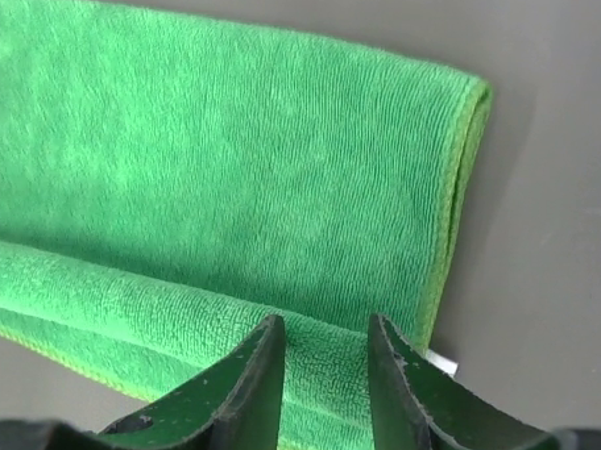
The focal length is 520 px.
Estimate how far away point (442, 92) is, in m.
0.150
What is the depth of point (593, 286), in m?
0.160
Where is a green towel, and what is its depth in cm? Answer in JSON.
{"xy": [146, 179], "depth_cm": 19.0}
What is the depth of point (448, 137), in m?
0.148
